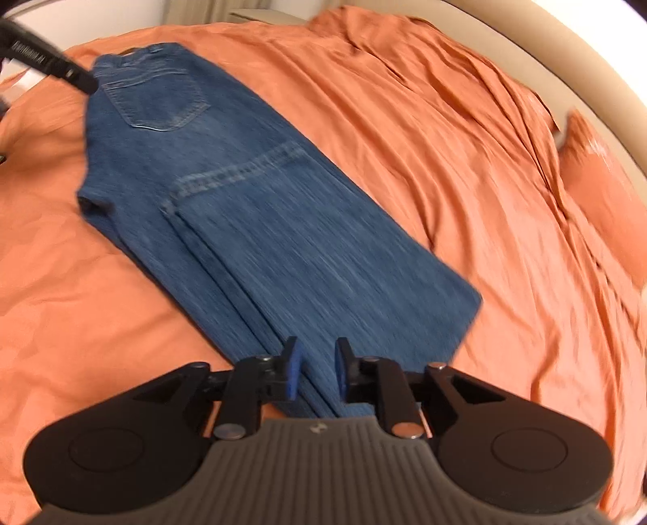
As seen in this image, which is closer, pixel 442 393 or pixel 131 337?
pixel 442 393

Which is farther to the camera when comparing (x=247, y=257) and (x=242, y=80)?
(x=242, y=80)

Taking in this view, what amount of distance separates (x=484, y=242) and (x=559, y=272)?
9.89 inches

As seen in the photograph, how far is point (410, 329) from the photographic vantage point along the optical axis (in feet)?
0.899

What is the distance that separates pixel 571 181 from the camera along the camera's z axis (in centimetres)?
72.2

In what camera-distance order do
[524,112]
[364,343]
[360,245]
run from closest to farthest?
[364,343] < [360,245] < [524,112]

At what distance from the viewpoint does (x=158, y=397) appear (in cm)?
7.1

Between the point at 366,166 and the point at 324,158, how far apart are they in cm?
6.5

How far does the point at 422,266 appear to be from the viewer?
31.6cm

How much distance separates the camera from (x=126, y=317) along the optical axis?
19.0 cm

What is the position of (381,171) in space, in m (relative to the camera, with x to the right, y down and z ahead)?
(0.083, -0.139, 0.398)

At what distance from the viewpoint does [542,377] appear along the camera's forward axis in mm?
292

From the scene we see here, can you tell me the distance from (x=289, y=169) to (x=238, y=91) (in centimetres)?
16.4

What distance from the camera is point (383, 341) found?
26.0 centimetres

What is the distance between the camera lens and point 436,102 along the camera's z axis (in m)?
0.702

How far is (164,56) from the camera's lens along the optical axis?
356mm

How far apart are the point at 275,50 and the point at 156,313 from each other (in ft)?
1.844

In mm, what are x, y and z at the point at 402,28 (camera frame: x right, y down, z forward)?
(268, -815, 739)

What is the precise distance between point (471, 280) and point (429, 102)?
1.892ft

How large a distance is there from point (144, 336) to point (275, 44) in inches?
28.23

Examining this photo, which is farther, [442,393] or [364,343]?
[364,343]

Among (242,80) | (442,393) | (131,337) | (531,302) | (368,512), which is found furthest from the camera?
(242,80)

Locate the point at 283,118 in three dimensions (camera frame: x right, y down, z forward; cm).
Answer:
(-5.3, -21.1, 37.3)
